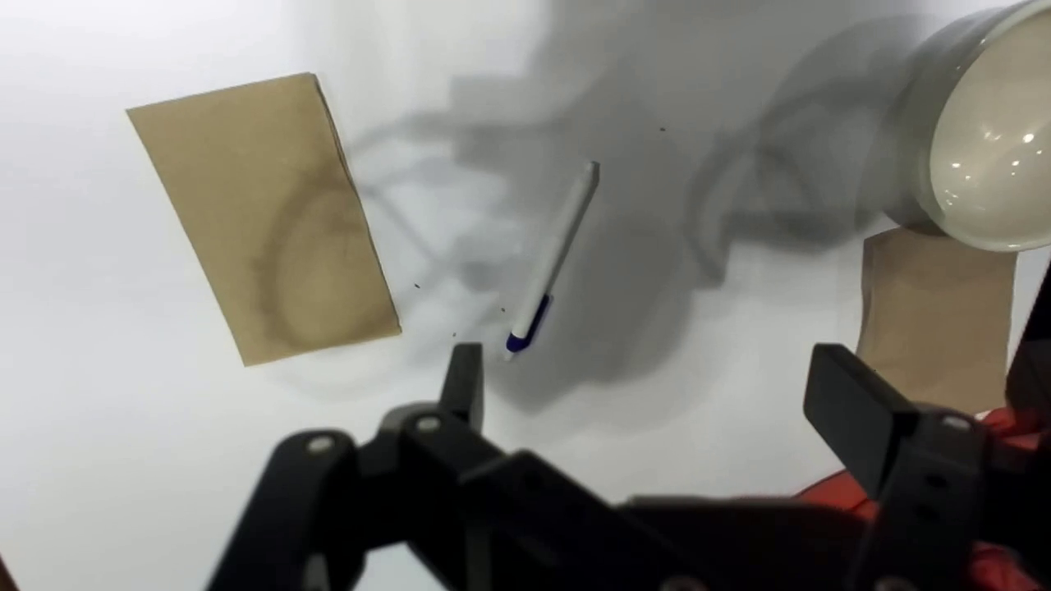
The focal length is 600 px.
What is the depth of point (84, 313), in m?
0.373
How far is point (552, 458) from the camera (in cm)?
45.4
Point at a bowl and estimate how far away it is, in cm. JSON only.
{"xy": [989, 114], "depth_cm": 35.3}
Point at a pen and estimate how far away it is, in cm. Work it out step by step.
Pixel: (555, 255)
Endpoints: (510, 356), (596, 161)
Size in pixels = √((596 - 510)² + (356 - 161)²) = 213 px
True size ≈ 13.8 cm
Distance from the camera = focal length · true size / size in pixels = 600 · 13.8 / 213 = 38.9 cm
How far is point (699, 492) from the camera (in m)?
0.481
